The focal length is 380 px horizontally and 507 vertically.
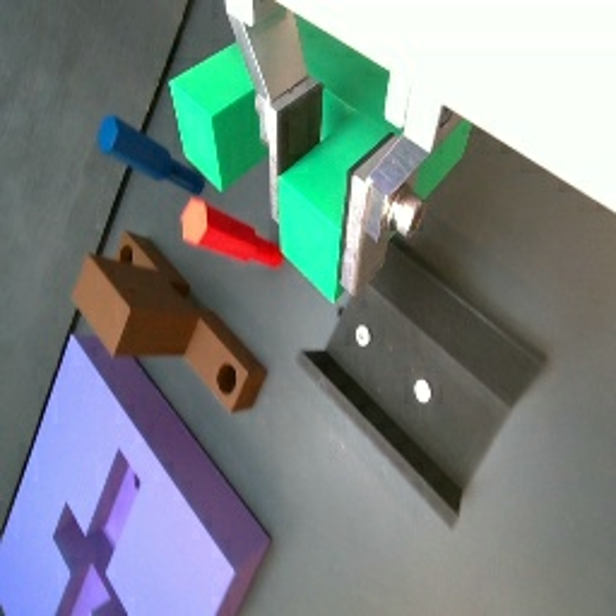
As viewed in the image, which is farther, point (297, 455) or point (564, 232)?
point (297, 455)

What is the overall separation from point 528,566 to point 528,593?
12 millimetres

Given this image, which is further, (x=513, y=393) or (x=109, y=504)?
(x=109, y=504)

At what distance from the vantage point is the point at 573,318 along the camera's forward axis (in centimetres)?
22.9

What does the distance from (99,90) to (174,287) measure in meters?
0.17

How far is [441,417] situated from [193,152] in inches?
7.80

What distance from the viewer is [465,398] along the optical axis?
9.74 inches

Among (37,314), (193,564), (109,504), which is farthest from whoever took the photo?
(37,314)

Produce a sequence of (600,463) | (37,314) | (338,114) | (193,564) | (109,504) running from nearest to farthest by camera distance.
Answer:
(338,114), (600,463), (193,564), (109,504), (37,314)

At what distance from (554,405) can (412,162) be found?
7.39 inches

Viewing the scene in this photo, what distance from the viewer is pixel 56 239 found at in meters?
0.40

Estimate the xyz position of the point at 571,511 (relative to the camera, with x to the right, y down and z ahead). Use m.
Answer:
(0.163, 0.091, 0.225)

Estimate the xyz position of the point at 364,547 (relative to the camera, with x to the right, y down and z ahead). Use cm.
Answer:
(4.7, 13.2, 27.9)

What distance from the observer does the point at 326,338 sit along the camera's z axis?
300 mm

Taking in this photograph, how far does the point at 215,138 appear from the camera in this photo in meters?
0.17

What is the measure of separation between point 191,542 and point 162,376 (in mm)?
135

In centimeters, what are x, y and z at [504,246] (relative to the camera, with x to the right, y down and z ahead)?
(13.5, -3.2, 24.8)

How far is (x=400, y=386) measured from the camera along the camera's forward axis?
26.6 centimetres

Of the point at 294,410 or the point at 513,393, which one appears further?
the point at 294,410

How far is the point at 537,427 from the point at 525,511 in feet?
0.13

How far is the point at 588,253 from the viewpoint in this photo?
0.747ft

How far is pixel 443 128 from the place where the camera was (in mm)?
101

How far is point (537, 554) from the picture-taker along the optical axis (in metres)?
0.23
